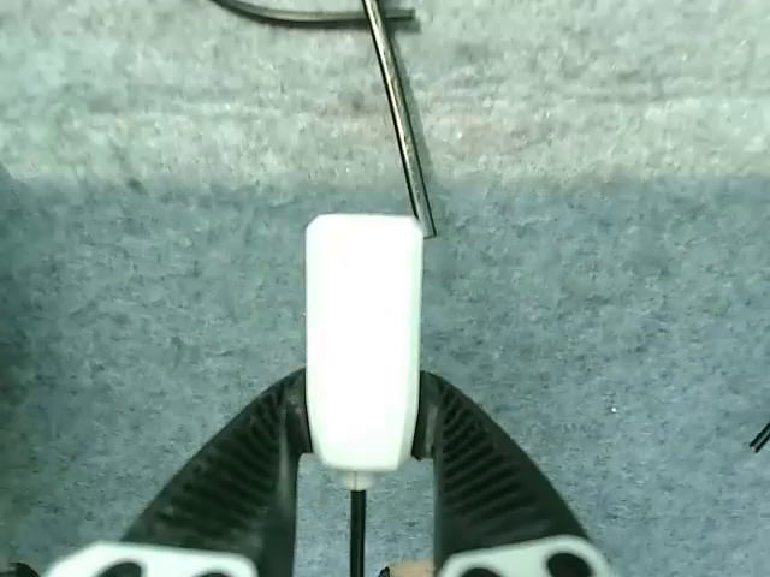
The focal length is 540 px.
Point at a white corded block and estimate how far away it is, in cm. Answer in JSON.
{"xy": [362, 325], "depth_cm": 11.0}
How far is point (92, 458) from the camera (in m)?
0.230
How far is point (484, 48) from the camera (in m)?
0.169
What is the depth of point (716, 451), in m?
0.226
